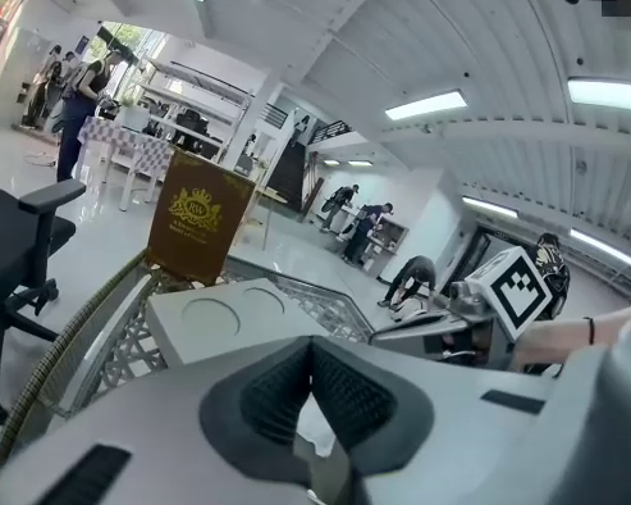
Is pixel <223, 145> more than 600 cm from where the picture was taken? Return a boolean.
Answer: false
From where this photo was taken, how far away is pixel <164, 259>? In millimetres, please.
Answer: 313
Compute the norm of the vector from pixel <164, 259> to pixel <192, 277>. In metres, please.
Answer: 0.066
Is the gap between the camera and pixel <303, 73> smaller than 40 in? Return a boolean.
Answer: false
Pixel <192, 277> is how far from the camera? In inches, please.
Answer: 13.3
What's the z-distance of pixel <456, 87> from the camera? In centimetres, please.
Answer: 147.2
